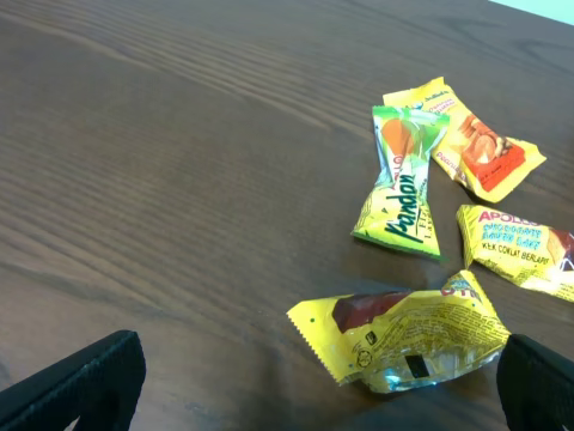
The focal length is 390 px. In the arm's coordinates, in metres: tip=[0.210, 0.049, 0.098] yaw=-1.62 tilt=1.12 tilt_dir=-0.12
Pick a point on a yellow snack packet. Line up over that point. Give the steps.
Yellow snack packet: pixel (400, 340)
Where the gripper would land: (283, 430)
Offset right in the picture: about 0.050 m
Offset up in the picture: about 0.034 m
Picture right, in the arm's axes = (cos(yaw), sin(yaw)) = (cos(-1.62), sin(-1.62)) = (-0.049, -0.999)
Picture up, in the arm's axes = (-sin(yaw), cos(yaw)) = (0.999, -0.049)
Move = offset right * picture right + offset up * picture up = 0.050 * (-0.049, -0.999) + 0.034 * (0.999, -0.049) = (0.032, -0.052) m
Target = tip + move = (0.210, 0.049) + (0.032, -0.052) = (0.242, -0.003) m
Length of the move = sqrt(0.032^2 + (-0.052)^2) = 0.061 m
Lined up before the move (within 0.02 m)? 0.061 >= 0.02, so no
